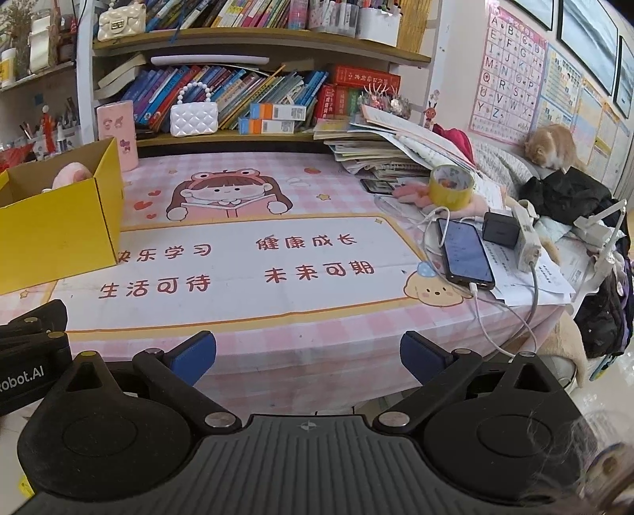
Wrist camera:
Operator: Give me the range from the camera to the dark smartphone at (467, 252).
Robot: 395 millimeters.
Operator: Give me the depth of the point at (225, 352).
Robot: 247 millimeters.
Operator: Looking at this photo, what's the depth of the point at (439, 63)?
Robot: 628 millimeters.
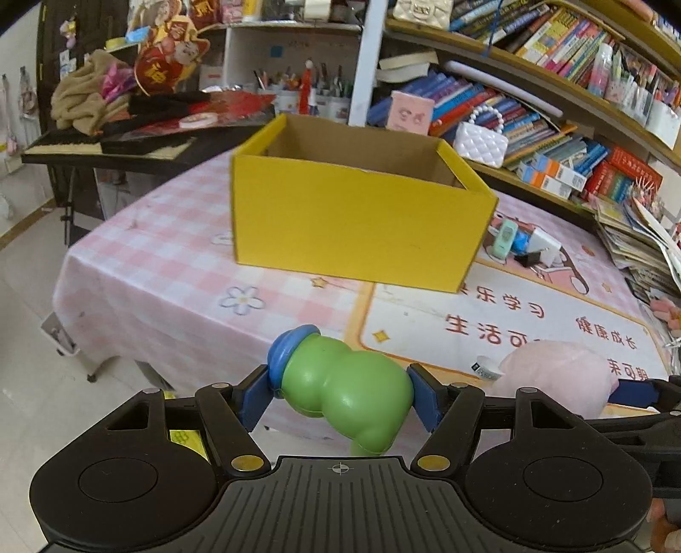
Operator: Give me the range from the camera to the point at (416, 313).
Robot: 300 millimeters.
Operator: Give me the depth of the open yellow cardboard box at (358, 226).
Robot: 279 millimeters.
Operator: Looking at this photo, what's the depth of the point at (91, 364)?
Robot: 866 millimeters.
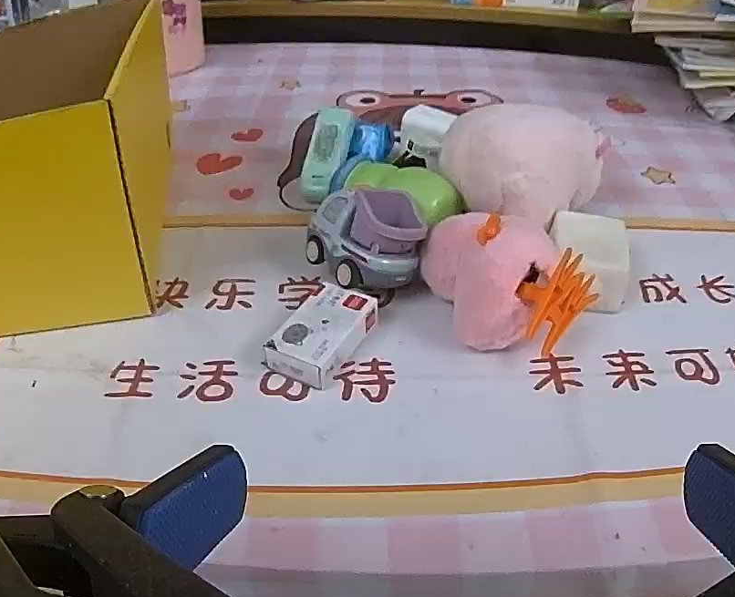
Operator: Give me the range from the camera to the orange clip at (564, 303).
Robot: 296 millimeters.
Operator: Give me the depth of the point at (402, 525).
Robot: 246 millimeters.
Operator: Looking at this photo, what's the depth of the point at (276, 234)?
Robot: 398 millimeters.
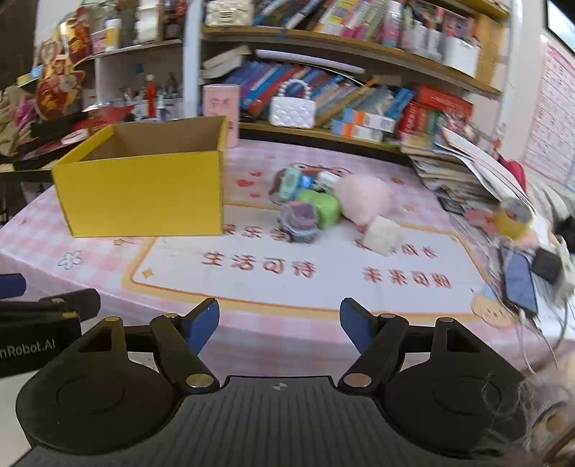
Operator: Give me the range from the camera to the yellow box at (144, 190).
Robot: 294 millimeters.
Operator: Give me the depth of the pink plush toy at (365, 201).
Robot: 368 millimeters.
Operator: Looking at this photo, what's the depth of the point at (367, 176)?
Robot: 385 millimeters.
